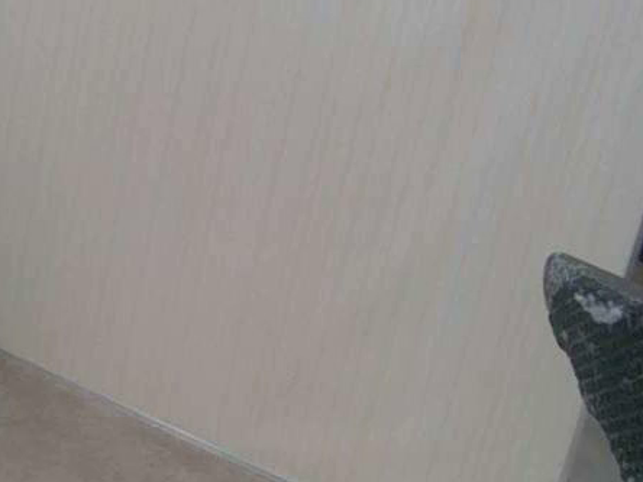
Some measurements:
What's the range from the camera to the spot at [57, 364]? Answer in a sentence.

From the viewpoint of this photo, the spot at [57, 364] is 1.293 m away.

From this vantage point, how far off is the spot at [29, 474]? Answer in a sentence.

The camera is separated from the spot at [29, 474] by 1.015 m.

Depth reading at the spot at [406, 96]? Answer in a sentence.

From the look of it, the spot at [406, 96] is 1.178 m from the camera.

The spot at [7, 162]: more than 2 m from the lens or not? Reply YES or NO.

NO

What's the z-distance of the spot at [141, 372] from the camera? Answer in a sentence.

From the viewpoint of this photo, the spot at [141, 372] is 1.286 m away.

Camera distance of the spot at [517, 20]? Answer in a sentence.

The camera's distance to the spot at [517, 20] comes out to 1.150 m.

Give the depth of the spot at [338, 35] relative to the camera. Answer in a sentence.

The camera's distance to the spot at [338, 35] comes out to 1.167 m.

